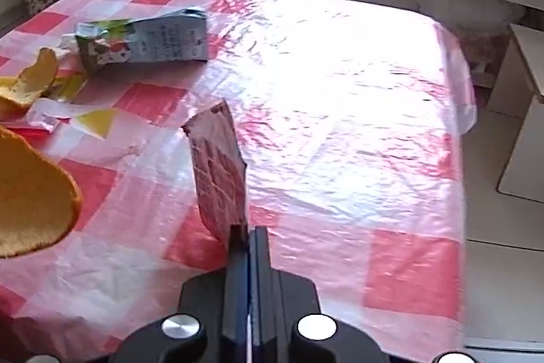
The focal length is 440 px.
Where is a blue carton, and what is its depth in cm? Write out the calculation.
Location: (146, 39)
Endpoints: (76, 46), (209, 33)
Apparent span = sqrt((209 - 76)^2 + (46 - 33)^2) = 134 px
Real span ≈ 12.3 cm
Depth = focal length * real span / apparent span = 440 * 12.3 / 134 = 40.4 cm
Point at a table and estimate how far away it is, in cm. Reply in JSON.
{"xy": [394, 97], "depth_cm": 37.6}
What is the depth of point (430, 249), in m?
0.239
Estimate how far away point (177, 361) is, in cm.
6.7
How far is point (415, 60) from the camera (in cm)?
43.4
